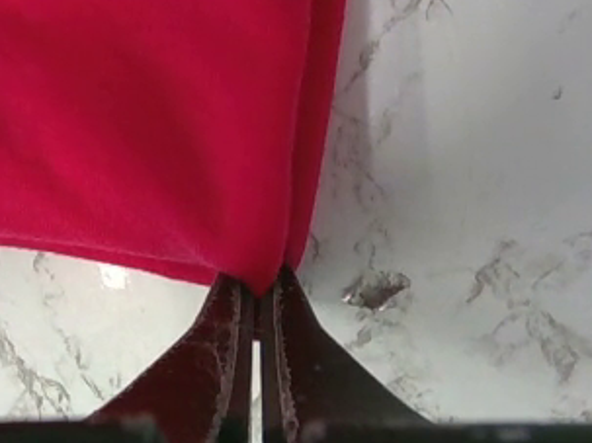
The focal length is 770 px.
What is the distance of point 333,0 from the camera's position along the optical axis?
123 mm

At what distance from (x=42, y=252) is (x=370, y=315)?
76mm

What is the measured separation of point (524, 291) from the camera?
13.7 centimetres

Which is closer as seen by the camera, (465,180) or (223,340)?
(223,340)

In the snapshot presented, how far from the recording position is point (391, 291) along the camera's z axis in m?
0.146

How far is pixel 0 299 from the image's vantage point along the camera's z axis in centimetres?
18.3

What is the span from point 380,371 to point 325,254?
0.027 meters

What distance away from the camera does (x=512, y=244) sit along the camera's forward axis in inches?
5.27

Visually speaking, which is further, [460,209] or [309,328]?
[460,209]

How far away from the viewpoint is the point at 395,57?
0.127 meters

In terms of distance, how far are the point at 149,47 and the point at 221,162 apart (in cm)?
2.4

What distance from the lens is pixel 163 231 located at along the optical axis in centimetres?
13.9

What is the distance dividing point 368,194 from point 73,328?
0.082m

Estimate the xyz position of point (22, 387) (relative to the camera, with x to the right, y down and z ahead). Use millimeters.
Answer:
(-70, 42, 194)

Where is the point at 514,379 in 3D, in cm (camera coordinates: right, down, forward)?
(4.1, 2.9, 14.5)

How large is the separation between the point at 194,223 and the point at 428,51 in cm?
5.0

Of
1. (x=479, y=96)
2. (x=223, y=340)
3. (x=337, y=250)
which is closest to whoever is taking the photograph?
(x=223, y=340)

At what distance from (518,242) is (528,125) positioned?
21 mm

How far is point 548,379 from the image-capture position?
0.468 feet

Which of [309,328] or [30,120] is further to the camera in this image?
[30,120]

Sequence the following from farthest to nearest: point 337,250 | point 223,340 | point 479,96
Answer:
point 337,250 → point 479,96 → point 223,340

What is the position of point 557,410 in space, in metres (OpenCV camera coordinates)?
(0.048, 0.035, 0.145)

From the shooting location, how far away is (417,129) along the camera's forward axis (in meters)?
0.131
